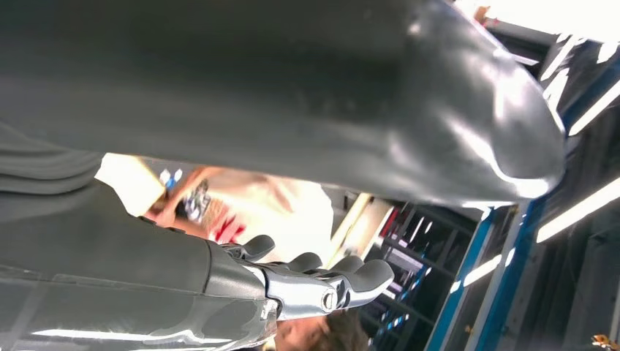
Input: What's the distance from my viewpoint to the spot at pixel (502, 308)?
[1] 4.95 metres
[2] 2.23 metres
[3] 1.50 metres
[4] 3.32 metres
Output: 4
